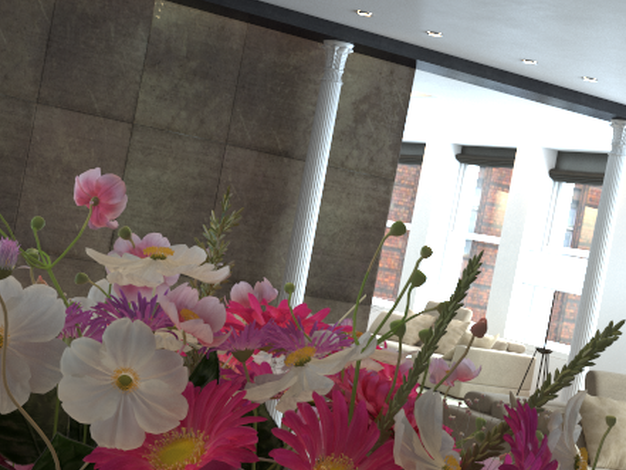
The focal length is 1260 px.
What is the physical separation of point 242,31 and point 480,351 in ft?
18.6

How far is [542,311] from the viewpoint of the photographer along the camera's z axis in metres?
15.2

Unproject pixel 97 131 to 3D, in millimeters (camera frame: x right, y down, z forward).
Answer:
(-1497, -719, 8662)

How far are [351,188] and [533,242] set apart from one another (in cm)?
601

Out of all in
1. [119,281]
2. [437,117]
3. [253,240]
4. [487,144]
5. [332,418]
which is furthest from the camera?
[487,144]

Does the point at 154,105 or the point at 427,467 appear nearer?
the point at 427,467

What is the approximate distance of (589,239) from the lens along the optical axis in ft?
48.6

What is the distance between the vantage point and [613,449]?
25.5 feet

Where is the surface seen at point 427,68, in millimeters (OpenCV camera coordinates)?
(886, -1287, 9854)

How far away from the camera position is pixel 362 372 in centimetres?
59

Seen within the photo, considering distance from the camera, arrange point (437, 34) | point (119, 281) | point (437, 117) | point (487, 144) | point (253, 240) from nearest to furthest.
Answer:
point (119, 281) < point (437, 34) < point (253, 240) < point (437, 117) < point (487, 144)

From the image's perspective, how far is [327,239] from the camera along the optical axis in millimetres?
9741

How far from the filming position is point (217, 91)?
913 cm

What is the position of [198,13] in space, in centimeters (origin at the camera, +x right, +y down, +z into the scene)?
(-82, -158, 898)

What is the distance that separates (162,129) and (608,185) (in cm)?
407

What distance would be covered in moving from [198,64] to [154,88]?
0.39 metres

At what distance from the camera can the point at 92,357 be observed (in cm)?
52

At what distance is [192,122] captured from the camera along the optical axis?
9039 mm

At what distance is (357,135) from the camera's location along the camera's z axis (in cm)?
979

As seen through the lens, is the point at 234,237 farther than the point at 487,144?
No

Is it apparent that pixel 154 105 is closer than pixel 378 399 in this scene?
No

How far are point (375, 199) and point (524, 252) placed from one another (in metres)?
5.73

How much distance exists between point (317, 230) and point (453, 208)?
295 inches
